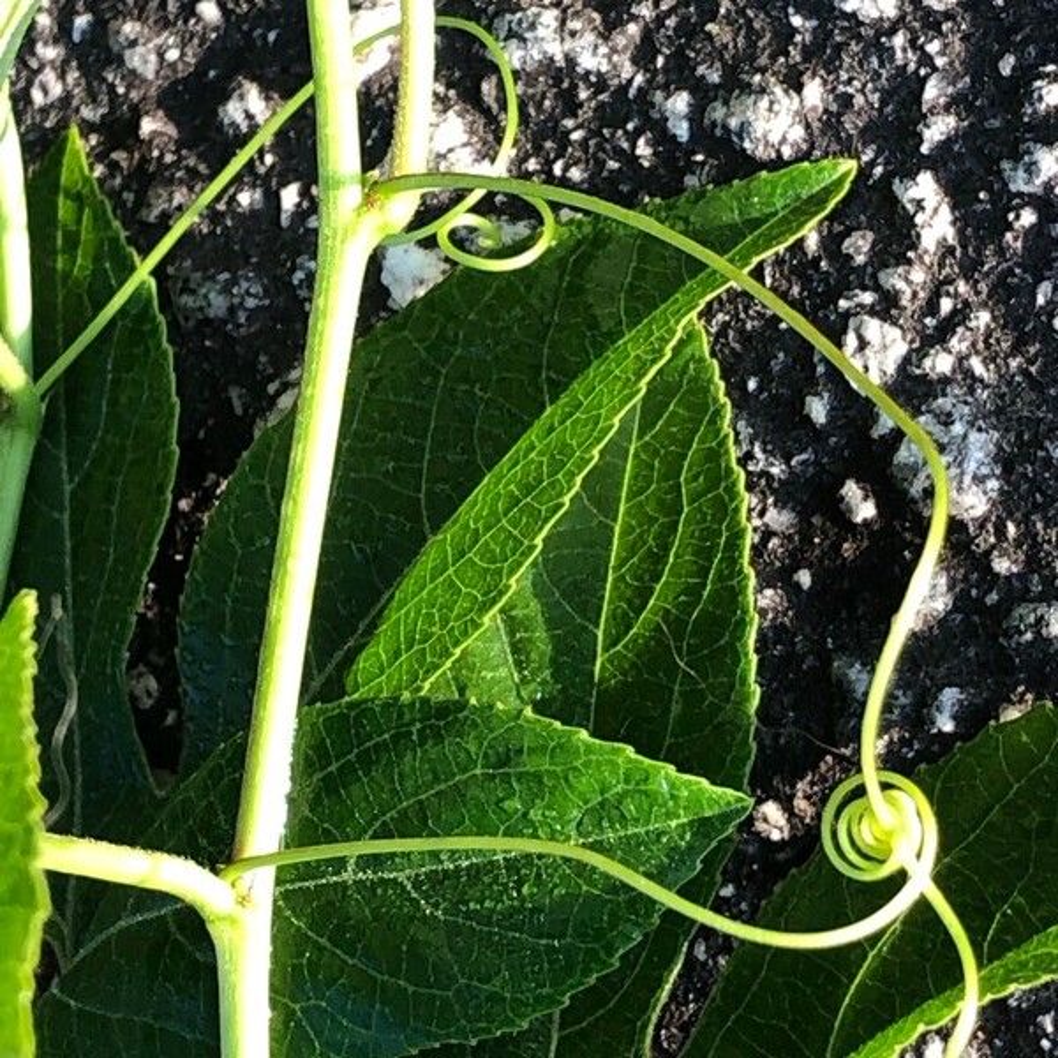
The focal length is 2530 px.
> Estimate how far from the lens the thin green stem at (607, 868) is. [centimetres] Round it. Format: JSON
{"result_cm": 26}
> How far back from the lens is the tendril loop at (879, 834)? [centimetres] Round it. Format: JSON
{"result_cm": 27}
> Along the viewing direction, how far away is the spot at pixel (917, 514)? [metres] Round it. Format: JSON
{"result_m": 0.30}
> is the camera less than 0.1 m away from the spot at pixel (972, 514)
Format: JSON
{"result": false}
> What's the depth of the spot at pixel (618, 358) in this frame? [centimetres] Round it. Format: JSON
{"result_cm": 27}
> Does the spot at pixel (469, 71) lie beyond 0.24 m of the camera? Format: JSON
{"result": true}
